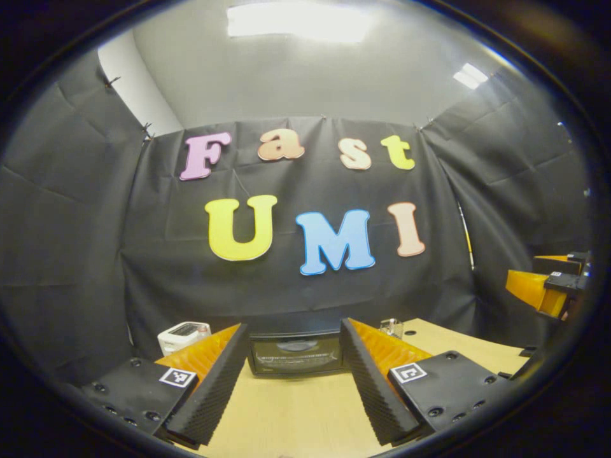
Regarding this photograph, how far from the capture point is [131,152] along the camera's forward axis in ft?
2.749

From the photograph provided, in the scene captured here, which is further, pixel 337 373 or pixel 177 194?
pixel 177 194

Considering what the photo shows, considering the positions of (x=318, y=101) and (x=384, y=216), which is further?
(x=318, y=101)

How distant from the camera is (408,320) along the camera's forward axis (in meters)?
0.858

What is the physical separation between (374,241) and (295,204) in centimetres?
44.1

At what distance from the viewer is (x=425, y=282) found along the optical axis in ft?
3.011

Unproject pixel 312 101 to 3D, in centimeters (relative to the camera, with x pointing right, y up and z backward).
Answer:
(13.8, 189.3, -217.8)

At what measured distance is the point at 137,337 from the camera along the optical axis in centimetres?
66.3

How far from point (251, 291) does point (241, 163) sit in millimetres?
774

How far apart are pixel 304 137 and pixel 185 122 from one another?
2541 millimetres

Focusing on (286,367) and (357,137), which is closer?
(286,367)

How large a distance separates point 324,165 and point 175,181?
0.856m

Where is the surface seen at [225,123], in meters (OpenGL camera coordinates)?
(-0.532, 0.835, -1.155)

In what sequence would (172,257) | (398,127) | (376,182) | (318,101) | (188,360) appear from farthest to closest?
(318,101), (398,127), (376,182), (172,257), (188,360)

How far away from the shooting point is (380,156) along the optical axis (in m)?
1.148

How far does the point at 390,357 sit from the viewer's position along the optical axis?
0.263 feet

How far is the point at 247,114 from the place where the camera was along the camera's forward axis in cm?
237.4

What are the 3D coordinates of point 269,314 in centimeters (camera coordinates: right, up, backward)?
(-15.6, -43.9, -83.4)

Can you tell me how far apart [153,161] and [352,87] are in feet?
7.789

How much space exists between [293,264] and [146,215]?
2.748ft

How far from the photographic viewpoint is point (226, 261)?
2.851 ft

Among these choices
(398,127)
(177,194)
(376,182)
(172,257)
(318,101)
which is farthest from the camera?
(318,101)

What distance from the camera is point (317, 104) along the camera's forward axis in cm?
221.7
